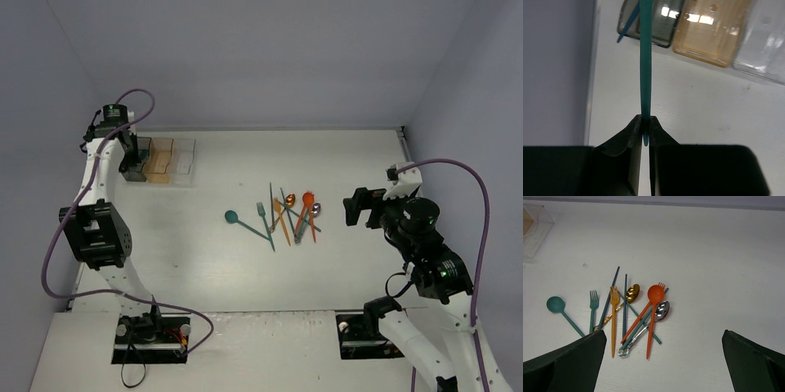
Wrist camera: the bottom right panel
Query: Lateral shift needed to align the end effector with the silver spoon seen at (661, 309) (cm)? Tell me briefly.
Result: Roughly 0.4 cm to the left.
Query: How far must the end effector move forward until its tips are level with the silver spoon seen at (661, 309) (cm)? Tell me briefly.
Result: Something like 21.0 cm.
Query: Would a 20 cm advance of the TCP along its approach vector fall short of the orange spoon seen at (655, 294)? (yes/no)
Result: Yes
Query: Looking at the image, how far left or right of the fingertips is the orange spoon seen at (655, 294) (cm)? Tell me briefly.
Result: Roughly 1.9 cm to the left.
